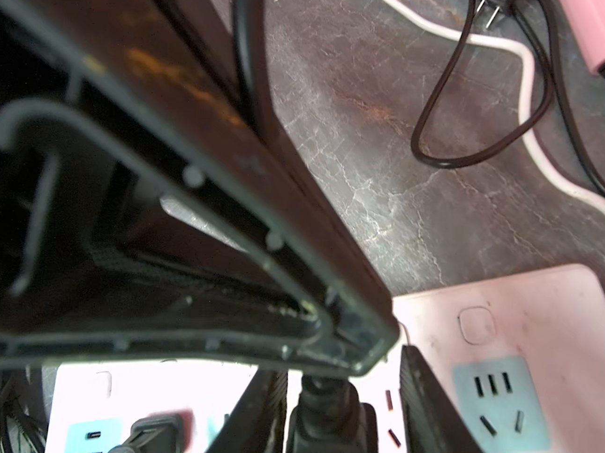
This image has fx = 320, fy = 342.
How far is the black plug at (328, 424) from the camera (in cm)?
8.2
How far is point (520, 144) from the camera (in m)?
0.210
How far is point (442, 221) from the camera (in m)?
0.203
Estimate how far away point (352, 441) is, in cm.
7.6
